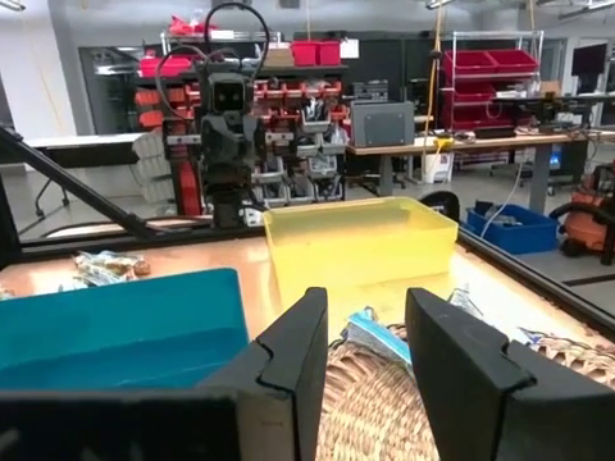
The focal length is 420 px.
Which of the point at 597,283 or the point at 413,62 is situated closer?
the point at 597,283

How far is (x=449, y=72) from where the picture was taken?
167.00 inches

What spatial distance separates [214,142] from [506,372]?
0.531 metres

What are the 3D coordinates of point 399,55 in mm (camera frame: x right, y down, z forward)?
(1007, -1916, 4501)

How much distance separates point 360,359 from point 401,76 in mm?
4674

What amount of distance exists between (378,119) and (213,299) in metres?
2.185

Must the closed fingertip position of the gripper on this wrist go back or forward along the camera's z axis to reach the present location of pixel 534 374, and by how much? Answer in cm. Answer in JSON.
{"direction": "back", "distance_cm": 4.8}

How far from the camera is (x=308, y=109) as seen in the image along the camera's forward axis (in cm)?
236.7

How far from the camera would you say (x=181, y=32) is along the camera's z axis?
403.3cm

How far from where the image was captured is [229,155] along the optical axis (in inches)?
21.51

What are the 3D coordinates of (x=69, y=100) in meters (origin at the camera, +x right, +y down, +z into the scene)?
(-2.445, -1.340, 4.378)

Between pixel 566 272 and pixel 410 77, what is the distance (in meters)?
2.889

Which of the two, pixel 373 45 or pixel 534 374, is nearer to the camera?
pixel 534 374

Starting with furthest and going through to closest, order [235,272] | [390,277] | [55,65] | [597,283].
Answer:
[55,65] → [597,283] → [390,277] → [235,272]

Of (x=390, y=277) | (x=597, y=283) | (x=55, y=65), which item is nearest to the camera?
(x=390, y=277)

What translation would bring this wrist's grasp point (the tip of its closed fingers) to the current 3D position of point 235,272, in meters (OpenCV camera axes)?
(-0.093, 0.025, 0.339)

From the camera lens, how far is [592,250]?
2.676 metres

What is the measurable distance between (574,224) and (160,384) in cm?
302.7

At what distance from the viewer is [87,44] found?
431.6 centimetres

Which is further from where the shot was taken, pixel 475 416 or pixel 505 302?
pixel 505 302

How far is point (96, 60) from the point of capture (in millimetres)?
4365

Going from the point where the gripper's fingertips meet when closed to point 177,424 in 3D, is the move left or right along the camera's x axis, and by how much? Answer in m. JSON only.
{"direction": "left", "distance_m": 0.027}

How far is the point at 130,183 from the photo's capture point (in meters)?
3.558

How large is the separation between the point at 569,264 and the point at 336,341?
2765 millimetres

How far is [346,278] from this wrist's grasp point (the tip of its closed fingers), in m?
0.432

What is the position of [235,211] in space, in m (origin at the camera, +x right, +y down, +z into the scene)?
(-0.129, -0.033, 0.756)

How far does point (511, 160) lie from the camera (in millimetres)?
4793
